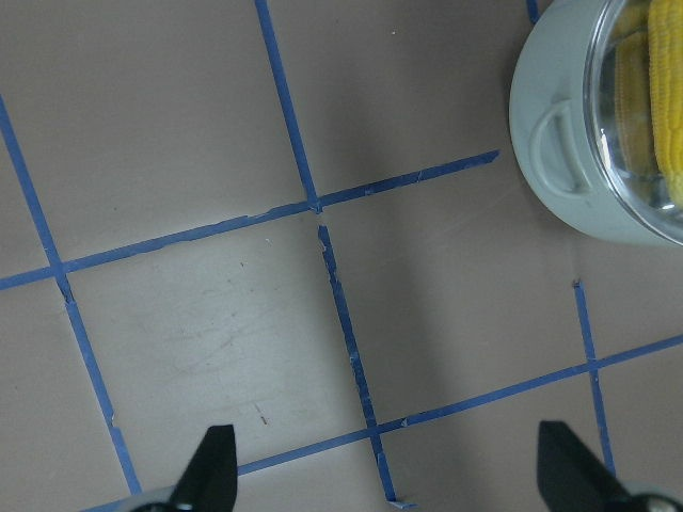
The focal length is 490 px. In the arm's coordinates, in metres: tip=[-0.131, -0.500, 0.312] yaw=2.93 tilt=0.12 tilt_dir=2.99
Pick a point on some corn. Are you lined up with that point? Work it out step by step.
Corn: at (665, 21)
Where the gripper would land: (321, 284)
Error right in the image ≈ 0.274 m
Error up in the image ≈ 0.213 m
Image right, in the arm's axes = (cos(yaw), sin(yaw)) = (cos(2.93), sin(2.93)) = (-0.978, 0.210)
Image up, in the arm's axes = (-sin(yaw), cos(yaw)) = (-0.210, -0.978)
Move = error right × image right + error up × image up = 0.274 × (-0.978, 0.210) + 0.213 × (-0.210, -0.978) = (-0.313, -0.151) m
Goal = tip + move = (-0.131, -0.500) + (-0.313, -0.151) = (-0.444, -0.651) m
Distance to move = √((-0.313)² + (-0.151)²) = 0.348 m
Lined up (within 0.02 m)? 0.348 ≥ 0.02, so no
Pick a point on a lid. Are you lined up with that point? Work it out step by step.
Lid: at (634, 74)
Where the gripper would land: (321, 284)
Error right in the image ≈ 0.281 m
Error up in the image ≈ 0.184 m
Image right, in the arm's axes = (cos(yaw), sin(yaw)) = (cos(2.93), sin(2.93)) = (-0.978, 0.210)
Image up, in the arm's axes = (-sin(yaw), cos(yaw)) = (-0.210, -0.978)
Move = error right × image right + error up × image up = 0.281 × (-0.978, 0.210) + 0.184 × (-0.210, -0.978) = (-0.313, -0.121) m
Goal = tip + move = (-0.131, -0.500) + (-0.313, -0.121) = (-0.444, -0.621) m
Distance to move = √((-0.313)² + (-0.121)²) = 0.336 m
Lined up (within 0.02 m)? 0.336 ≥ 0.02, so no
